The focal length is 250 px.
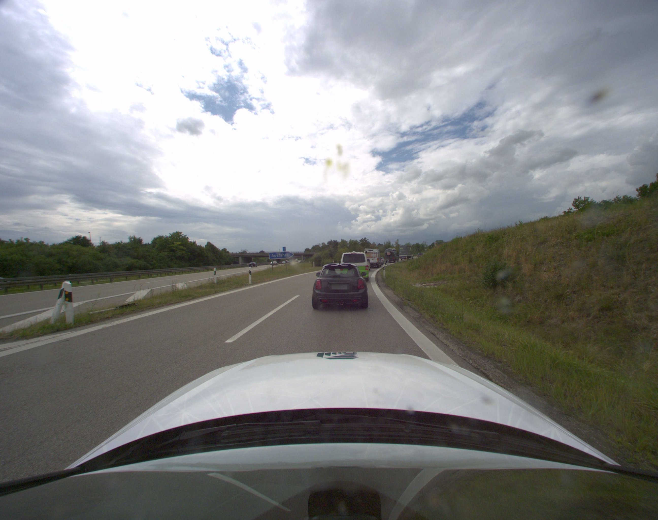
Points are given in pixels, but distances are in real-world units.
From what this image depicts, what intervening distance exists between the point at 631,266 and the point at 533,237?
6.17 metres

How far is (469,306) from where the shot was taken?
8672 mm

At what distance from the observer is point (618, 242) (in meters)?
7.32

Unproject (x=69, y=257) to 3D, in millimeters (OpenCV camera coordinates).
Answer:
(-44536, -164, 41596)

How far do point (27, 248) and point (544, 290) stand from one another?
63292 mm

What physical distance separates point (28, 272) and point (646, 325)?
178 feet

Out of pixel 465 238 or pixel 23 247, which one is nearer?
pixel 465 238

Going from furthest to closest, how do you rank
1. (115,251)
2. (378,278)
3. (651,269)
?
(115,251) > (378,278) > (651,269)

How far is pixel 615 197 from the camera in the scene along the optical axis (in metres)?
42.4

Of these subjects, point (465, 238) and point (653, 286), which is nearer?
point (653, 286)

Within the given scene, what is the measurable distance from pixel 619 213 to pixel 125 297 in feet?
65.9

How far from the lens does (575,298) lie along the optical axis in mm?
6578

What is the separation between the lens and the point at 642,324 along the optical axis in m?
4.93

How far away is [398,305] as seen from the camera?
8.32 m

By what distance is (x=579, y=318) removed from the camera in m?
5.77

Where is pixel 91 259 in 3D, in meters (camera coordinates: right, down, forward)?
(-41.95, 0.21, 42.63)

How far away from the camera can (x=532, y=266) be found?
30.7ft

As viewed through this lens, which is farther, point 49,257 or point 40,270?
point 49,257

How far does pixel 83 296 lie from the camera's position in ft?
39.1

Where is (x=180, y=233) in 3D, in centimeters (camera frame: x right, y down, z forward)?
(-4955, -811, 7994)

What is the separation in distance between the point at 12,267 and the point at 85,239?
54.4 m

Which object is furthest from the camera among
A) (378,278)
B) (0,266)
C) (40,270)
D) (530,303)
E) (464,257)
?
(40,270)

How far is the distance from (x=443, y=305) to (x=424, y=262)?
18348mm
